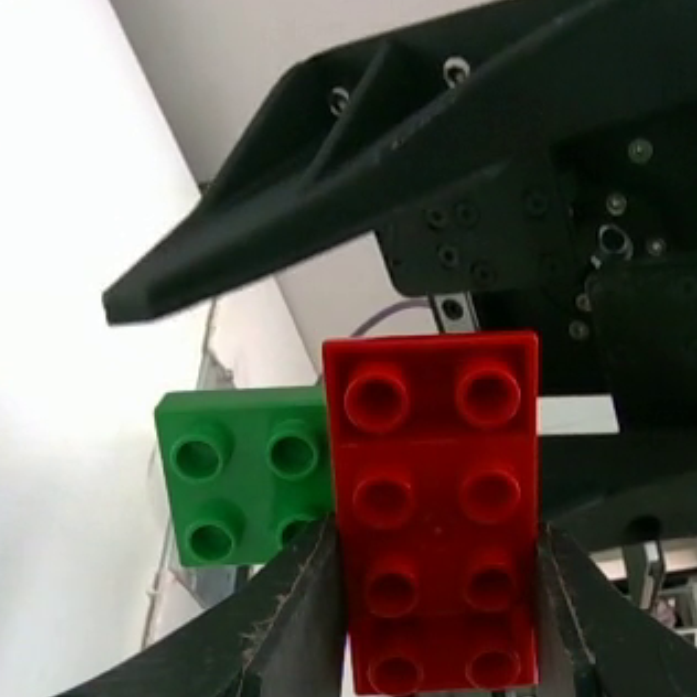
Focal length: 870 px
[request] Does the green brick at (243,453) appear to the left or to the right of the red lego brick at (431,411) in the frame?
[reply] left
[request] Would the red lego brick at (431,411) be too wide for fingers opened to 2in?
[reply] no
